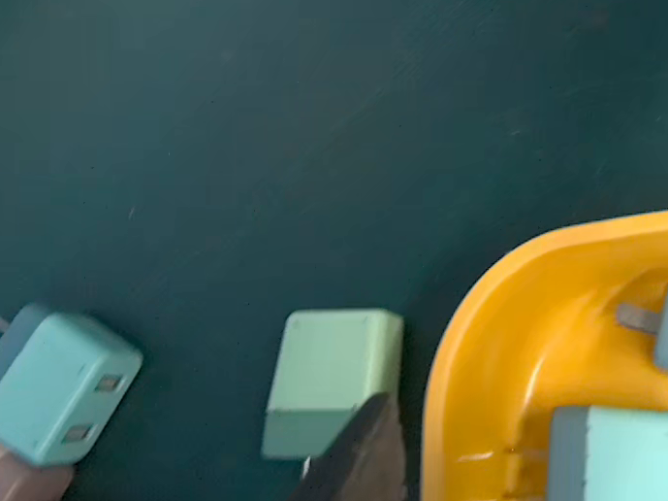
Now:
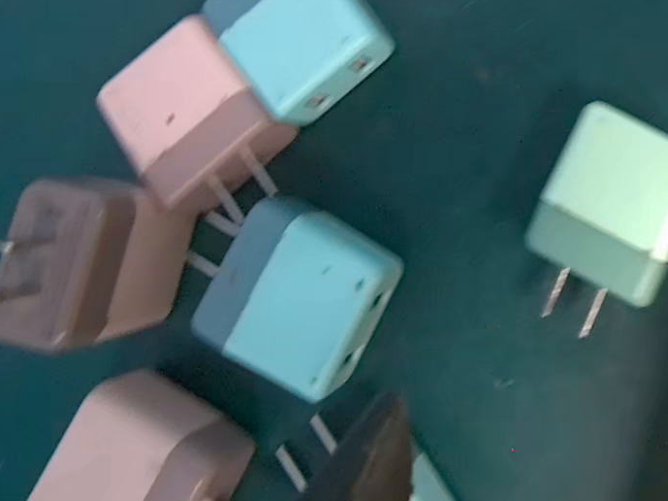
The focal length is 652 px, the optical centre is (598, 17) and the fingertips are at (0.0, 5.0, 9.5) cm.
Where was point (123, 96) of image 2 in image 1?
out of view
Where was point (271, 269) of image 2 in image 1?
out of view
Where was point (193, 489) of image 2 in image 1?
out of view
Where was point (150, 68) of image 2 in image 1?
out of view
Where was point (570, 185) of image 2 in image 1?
[283, 389]
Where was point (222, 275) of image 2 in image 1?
out of view
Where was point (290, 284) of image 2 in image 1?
out of view
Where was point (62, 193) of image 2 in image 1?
out of view
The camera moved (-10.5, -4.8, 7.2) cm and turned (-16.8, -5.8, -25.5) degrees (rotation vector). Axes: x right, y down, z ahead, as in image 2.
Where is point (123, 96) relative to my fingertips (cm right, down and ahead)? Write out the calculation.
Match in image 1: out of view, so can't triangulate
Estimated depth ≈ 20.0 cm
Right of the camera ≈ -14.6 cm
Down from the camera ≈ 2.2 cm
Offset = (right, down, depth) − fingertips = (-14.6, 2.2, 20.0) − (0.0, 5.0, 9.5) = (-14.6, -2.8, 10.5) cm
Between the fingers? no
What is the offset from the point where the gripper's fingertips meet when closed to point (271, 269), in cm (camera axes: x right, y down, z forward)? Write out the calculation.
Match in image 1: out of view, so can't triangulate
Estimated depth ≈ 18.8 cm
Right of the camera ≈ -9.4 cm
Down from the camera ≈ 6.7 cm
Offset = (right, down, depth) − fingertips = (-9.4, 6.7, 18.8) − (0.0, 5.0, 9.5) = (-9.4, 1.7, 9.3) cm
Between the fingers? no
